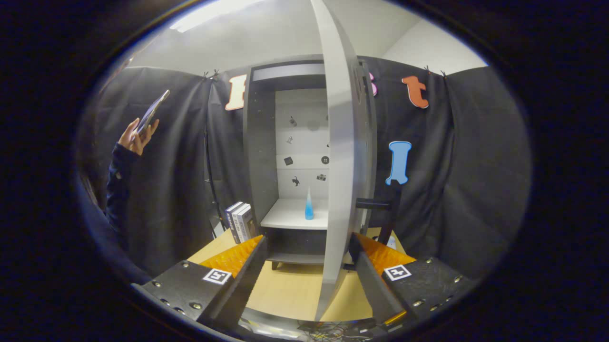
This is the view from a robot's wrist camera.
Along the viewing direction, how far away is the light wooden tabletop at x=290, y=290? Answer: 46.5 cm
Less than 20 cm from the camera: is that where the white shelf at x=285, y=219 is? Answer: no
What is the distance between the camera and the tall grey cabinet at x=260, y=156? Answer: 53.7 cm
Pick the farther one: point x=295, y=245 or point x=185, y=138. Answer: point x=185, y=138
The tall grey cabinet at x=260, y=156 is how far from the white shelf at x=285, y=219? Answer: 27.4 cm
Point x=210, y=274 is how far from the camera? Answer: 6.1 cm
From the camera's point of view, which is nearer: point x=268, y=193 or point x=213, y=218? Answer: point x=268, y=193
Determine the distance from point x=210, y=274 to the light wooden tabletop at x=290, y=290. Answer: 61.1 cm
